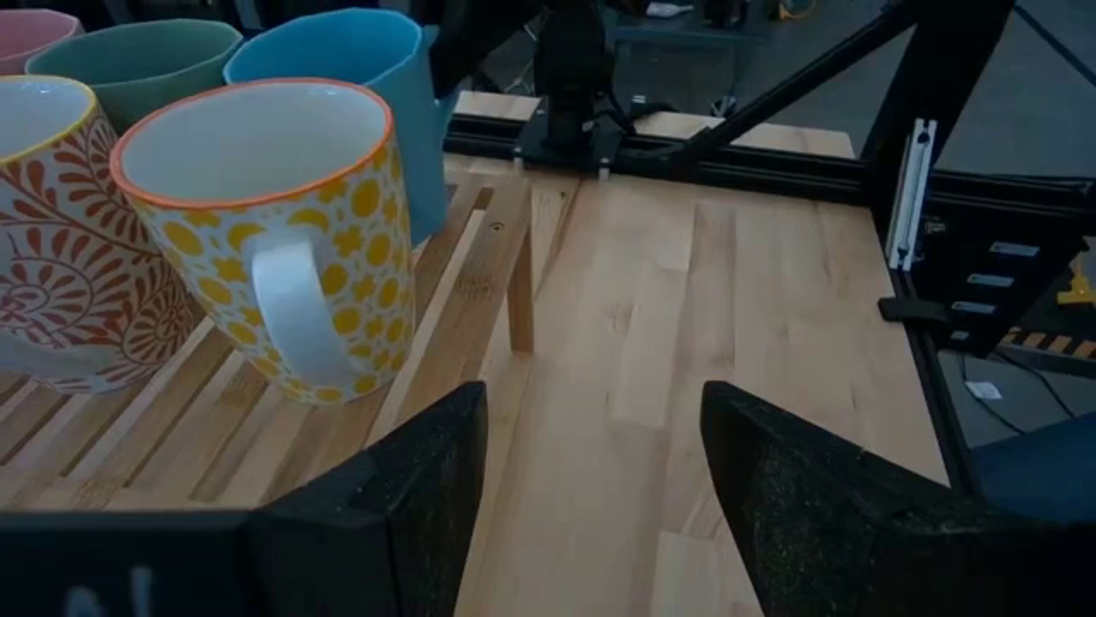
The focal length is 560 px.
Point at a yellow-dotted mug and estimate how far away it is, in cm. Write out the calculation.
Position in the image: (257, 170)
Endpoints: (216, 90), (400, 366)
Apparent span = √((400 − 216)² + (366 − 90)²) = 332 px
Actual span ≈ 11.9 cm
Distance from the camera = focal length × actual span ÷ apparent span = 560 × 11.9 ÷ 332 = 20.1 cm
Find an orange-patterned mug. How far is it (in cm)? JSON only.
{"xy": [96, 316], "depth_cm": 20.2}
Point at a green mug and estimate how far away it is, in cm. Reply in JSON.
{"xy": [146, 62], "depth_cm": 27.8}
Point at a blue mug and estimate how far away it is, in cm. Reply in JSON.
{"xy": [360, 45], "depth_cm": 27.7}
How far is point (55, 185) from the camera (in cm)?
17.4
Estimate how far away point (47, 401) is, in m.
0.232
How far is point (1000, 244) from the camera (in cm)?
63.1
